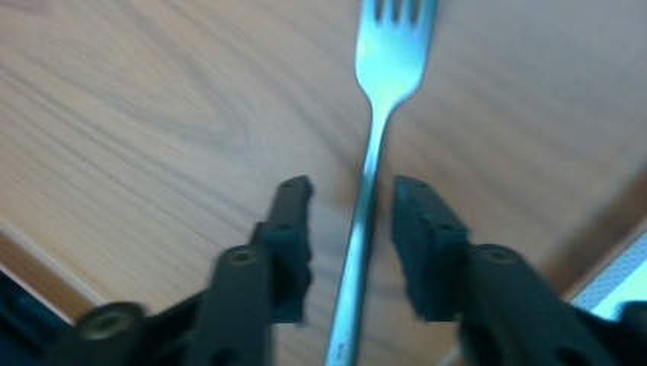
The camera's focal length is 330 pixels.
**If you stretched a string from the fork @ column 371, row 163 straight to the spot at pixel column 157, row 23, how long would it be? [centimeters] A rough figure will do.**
~10 cm

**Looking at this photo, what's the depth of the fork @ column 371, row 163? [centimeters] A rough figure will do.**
~12 cm

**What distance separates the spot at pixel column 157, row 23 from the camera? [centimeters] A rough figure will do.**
~13 cm

